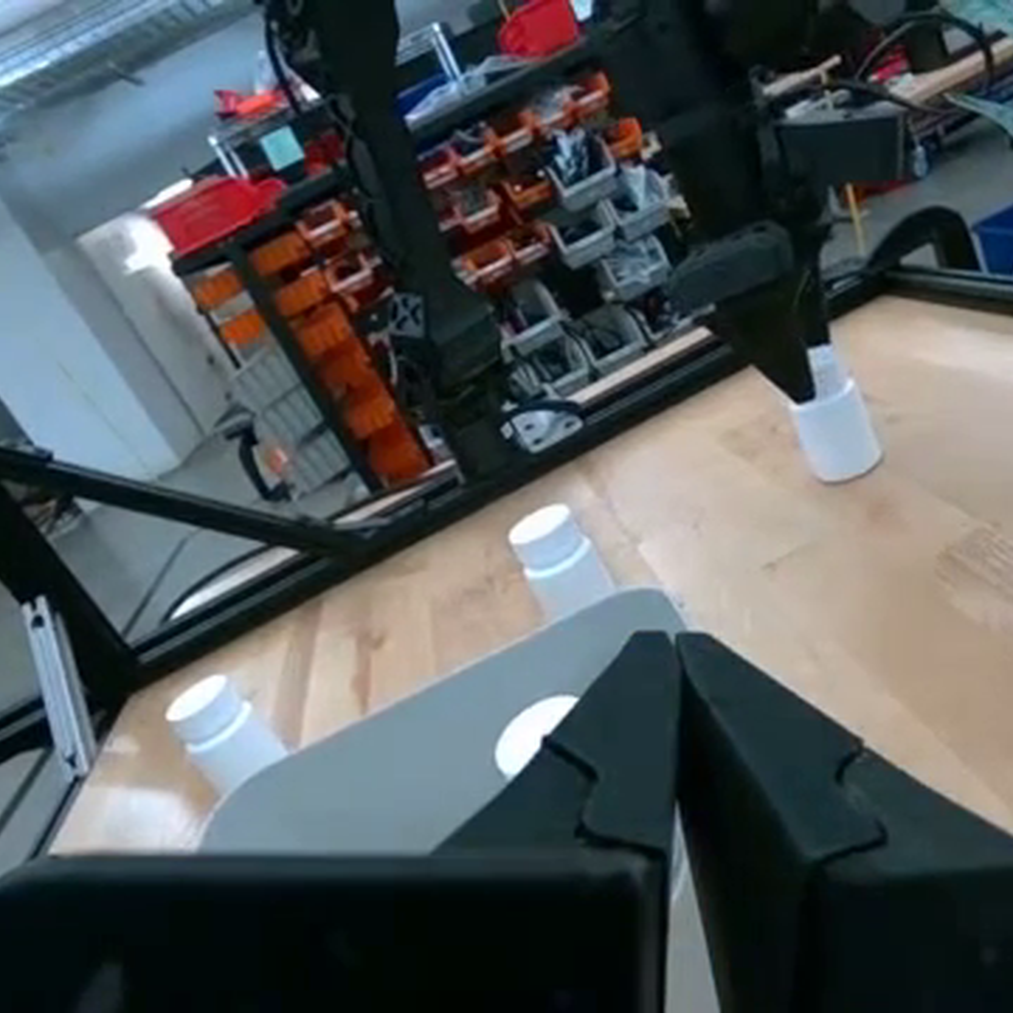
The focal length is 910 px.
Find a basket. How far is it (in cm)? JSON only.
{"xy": [220, 206], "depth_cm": 279.8}
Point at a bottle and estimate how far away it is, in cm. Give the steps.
Pixel: (564, 566)
Edge pixels: (528, 575), (593, 543)
Apparent size = sqrt((593 - 528)**2 + (575 - 543)**2) = 72 px
Physical size ~ 3.8 cm
Distance = focal length * physical size / apparent size = 910 * 3.8 / 72 = 48.0 cm
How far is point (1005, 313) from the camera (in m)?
0.626
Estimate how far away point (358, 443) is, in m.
3.010
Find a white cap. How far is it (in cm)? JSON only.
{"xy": [201, 713], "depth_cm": 47.2}
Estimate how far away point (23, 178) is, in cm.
489.8
